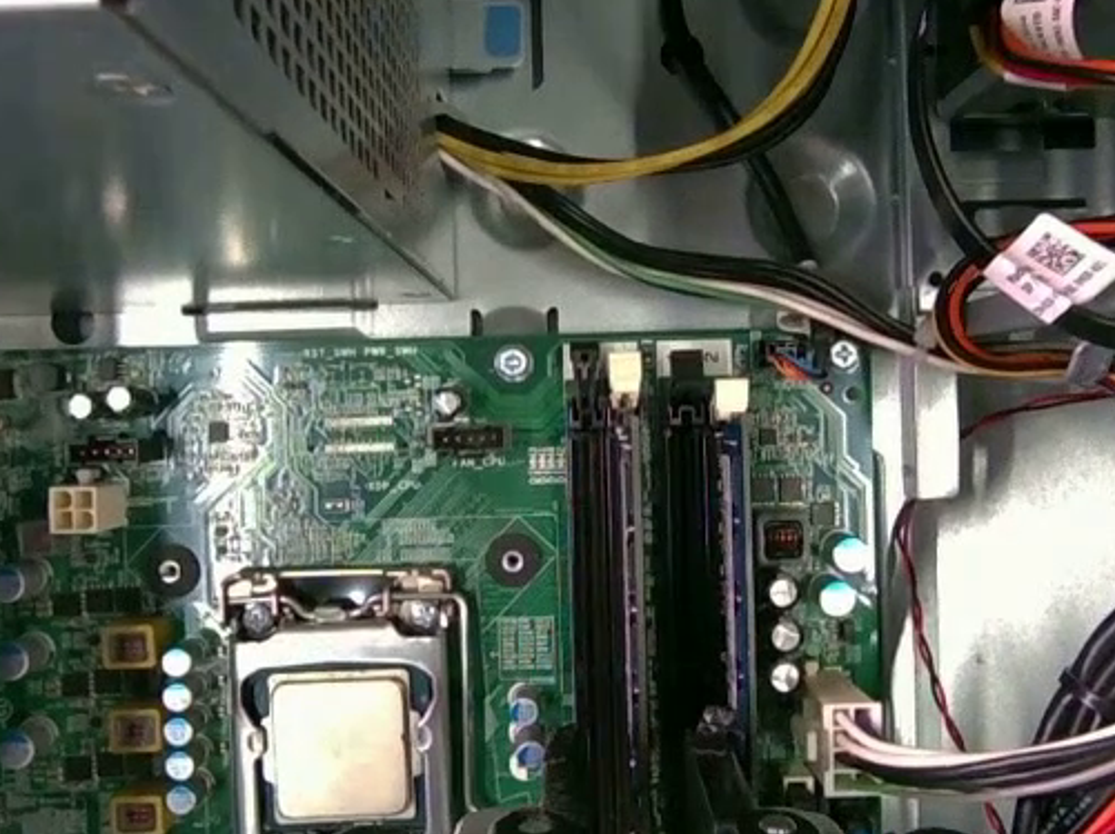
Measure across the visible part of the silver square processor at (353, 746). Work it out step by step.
Physical size ≈ 3.1 cm
Endpoints: (267, 749), (410, 745)
Size in the image = √((410 − 267)² + (749 − 745)²) = 143 px
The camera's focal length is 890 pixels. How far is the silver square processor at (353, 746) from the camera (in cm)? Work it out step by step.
Depth = focal length × physical size ÷ size in the image = 890 × 3.1 ÷ 143 = 19.3 cm
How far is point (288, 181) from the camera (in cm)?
9.4
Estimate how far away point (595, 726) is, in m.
0.187
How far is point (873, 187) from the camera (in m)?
0.205
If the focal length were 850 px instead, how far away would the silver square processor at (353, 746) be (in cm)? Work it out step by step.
Depth = focal length × physical size ÷ size in the image = 850 × 3.1 ÷ 143 = 18.4 cm
